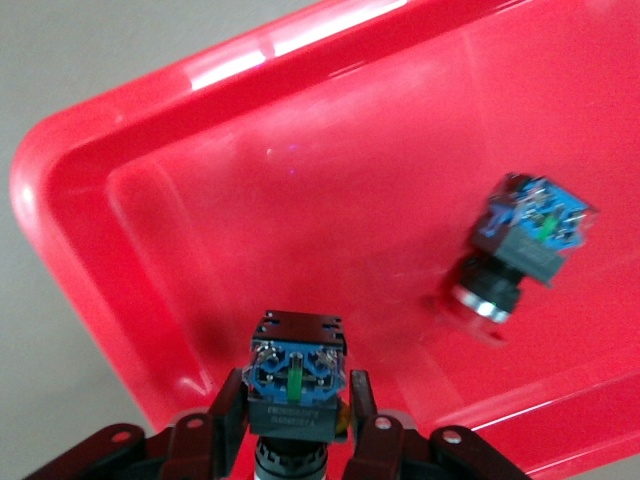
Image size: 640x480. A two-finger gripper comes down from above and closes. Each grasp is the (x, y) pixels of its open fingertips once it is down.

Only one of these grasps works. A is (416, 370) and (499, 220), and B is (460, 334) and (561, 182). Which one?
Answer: B

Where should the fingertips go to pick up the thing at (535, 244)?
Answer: [[461, 334], [559, 180]]

